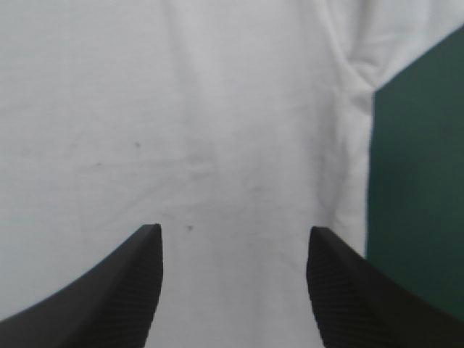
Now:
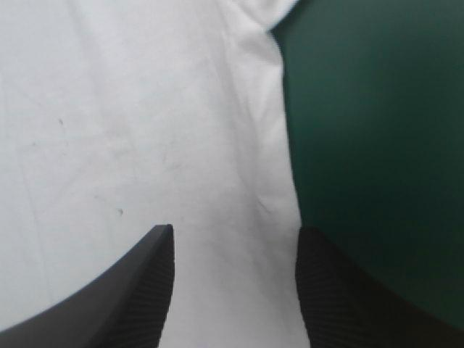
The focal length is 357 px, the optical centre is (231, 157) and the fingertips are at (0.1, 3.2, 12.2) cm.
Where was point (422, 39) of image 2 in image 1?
out of view
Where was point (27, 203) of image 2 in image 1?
[77, 220]
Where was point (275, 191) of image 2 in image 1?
[352, 210]
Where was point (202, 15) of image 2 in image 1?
[315, 71]
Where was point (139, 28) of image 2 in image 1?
[245, 74]
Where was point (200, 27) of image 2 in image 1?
[309, 80]
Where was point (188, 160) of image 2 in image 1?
[270, 184]
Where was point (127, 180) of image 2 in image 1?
[202, 200]
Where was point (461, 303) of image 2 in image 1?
out of view
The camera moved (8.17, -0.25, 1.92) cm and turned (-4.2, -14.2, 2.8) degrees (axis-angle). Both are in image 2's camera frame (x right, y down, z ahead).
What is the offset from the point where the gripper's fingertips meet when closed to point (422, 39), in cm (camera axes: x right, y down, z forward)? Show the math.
Same point in image 1: out of view, so can't triangulate
Estimated depth ~ 10.5 cm
Right of the camera = (x - centre x) * depth / focal length = (422 - 231) * 10.5 / 357 = 5.6 cm
Down from the camera = (y - centre y) * depth / focal length = (39 - 157) * 10.5 / 357 = -3.5 cm
Offset = (right, down, depth) - fingertips = (5.6, -3.5, 10.5) - (0.1, 3.2, 12.2) = (5.5, -6.7, -1.7) cm
Between the fingers? no
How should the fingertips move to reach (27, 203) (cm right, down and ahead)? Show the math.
Same point in image 1: (77, 220)
Lens distortion: small
With the camera's turn undone = (77, 220) rotated by (4.2, 14.2, -2.8) degrees = (177, 195)
Parallax in x = 177 - 27 = 150 px
Pixels from centre = 177 - 231 = -54 px
Depth = (focal length * move right - pixels from centre * move ahead) / parallax = (357 * 8.17 - (-54) * 1.92) / 150 = (2916.69 - (-103.68)) / 150 = 3020.37 / 150 = 20.1 cm
Right of the camera ~ -11.3 cm
Down from the camera ~ 2.6 cm
Offset = (right, down, depth) - fingertips = (-11.3, 2.6, 20.1) - (0.1, 3.2, 12.2) = (-11.4, -0.6, 7.9) cm
Between the fingers? no
